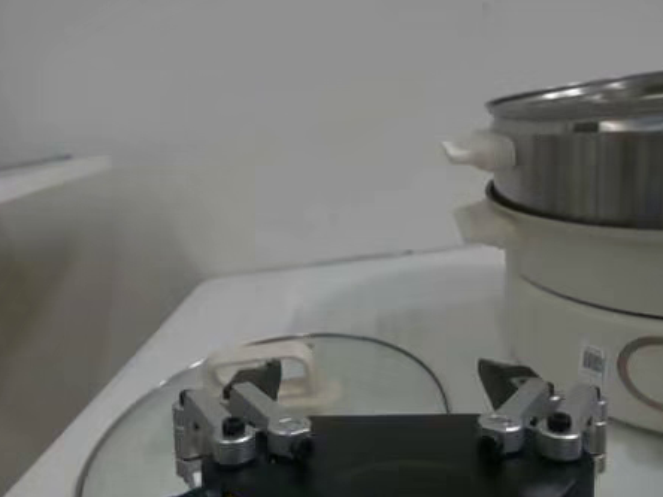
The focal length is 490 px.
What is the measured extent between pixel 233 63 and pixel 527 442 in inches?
25.17

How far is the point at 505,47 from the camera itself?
0.64 meters

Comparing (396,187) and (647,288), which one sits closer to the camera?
(647,288)

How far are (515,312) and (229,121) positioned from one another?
1.592ft

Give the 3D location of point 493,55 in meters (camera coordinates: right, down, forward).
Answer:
(0.215, -0.254, 0.640)

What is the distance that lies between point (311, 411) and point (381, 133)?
43.4 centimetres

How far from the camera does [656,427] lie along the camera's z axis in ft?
0.98

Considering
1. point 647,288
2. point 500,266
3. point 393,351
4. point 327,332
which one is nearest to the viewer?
point 647,288

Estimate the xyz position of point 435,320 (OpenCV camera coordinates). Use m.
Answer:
(0.112, 0.077, 0.522)

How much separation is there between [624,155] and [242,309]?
1.570 feet

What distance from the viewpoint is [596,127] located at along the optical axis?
0.883 feet

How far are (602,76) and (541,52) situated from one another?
9.0 cm

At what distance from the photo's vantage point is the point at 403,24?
2.093 feet

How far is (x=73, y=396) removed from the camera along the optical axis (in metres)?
0.88

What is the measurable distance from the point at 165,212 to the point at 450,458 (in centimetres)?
68.2

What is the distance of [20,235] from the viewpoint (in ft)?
2.58

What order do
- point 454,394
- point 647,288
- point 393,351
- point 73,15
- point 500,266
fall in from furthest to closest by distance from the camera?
point 73,15, point 500,266, point 393,351, point 454,394, point 647,288

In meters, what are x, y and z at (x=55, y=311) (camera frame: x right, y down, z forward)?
(-0.452, 0.103, 0.824)

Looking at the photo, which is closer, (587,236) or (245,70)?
(587,236)

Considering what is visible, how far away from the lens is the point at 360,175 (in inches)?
27.81

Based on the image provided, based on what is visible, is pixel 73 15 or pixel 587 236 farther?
pixel 73 15

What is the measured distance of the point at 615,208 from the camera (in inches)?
10.83

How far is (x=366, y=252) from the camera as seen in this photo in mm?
742
